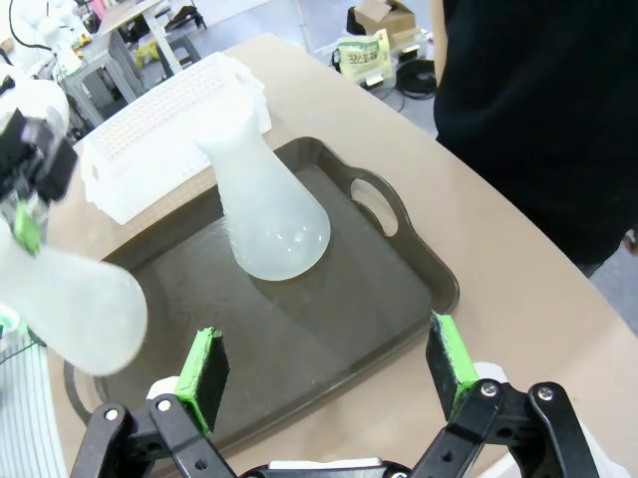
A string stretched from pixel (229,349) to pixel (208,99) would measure 47.1 cm.
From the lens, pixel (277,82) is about 59.9 cm away.
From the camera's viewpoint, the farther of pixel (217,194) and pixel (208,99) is pixel (208,99).
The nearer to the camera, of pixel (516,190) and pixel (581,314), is pixel (581,314).
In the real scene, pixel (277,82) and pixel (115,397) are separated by 55.6 cm, point to point.
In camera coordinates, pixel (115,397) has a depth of 33.2 cm.
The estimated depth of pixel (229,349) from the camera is 33.9 cm.
